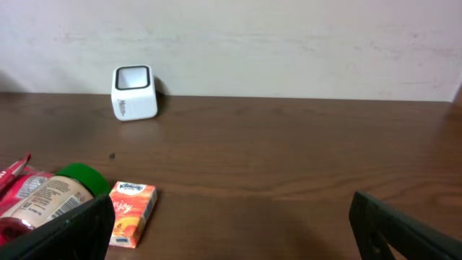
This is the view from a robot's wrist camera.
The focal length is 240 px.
> Which side of the fingers is the barcode at (73,201) on, and how far over in inches? Use a full sentence.
In the left-right direction, the barcode at (73,201) is displaced from the claw by 6.4 in to the left.
> Should the hand be moved left or right to match up with the orange box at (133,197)? Use a full sentence.
To line up with the orange box, the gripper must shift left.
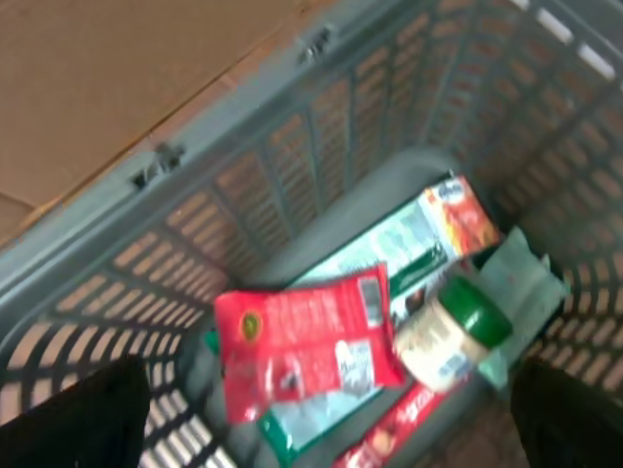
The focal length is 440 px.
> Which side of the fingers is the orange-printed packet at (450,203) on, and how far over in inches? Use a full sentence.
In the left-right direction, the orange-printed packet at (450,203) is displaced from the claw by 4.7 in to the right.
> Should the hand be moved left or right to match up with the red foil packet at (304,337)? Use a full sentence.
To line up with the red foil packet at (304,337), the gripper must shift left.
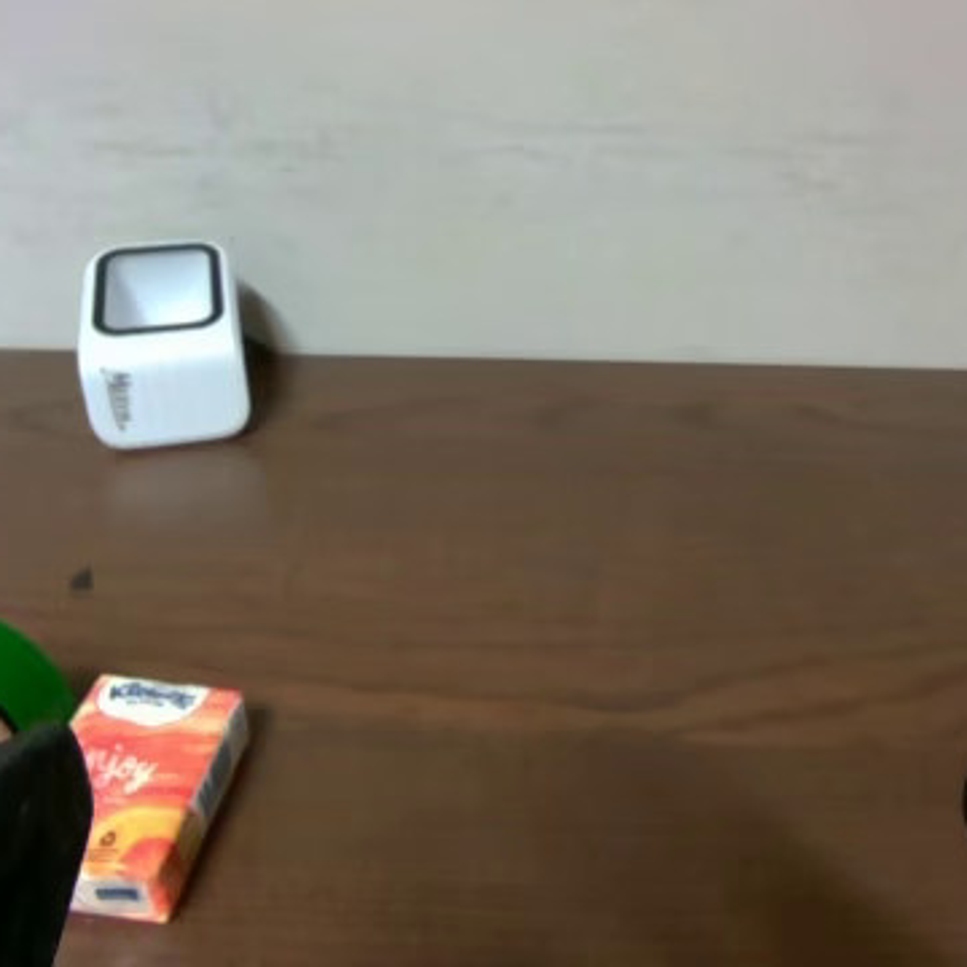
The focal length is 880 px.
> Which side of the fingers is the orange box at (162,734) on, and how far over in inches? Use a full sentence.
In the left-right direction, the orange box is displaced from the claw by 4.5 in to the left.
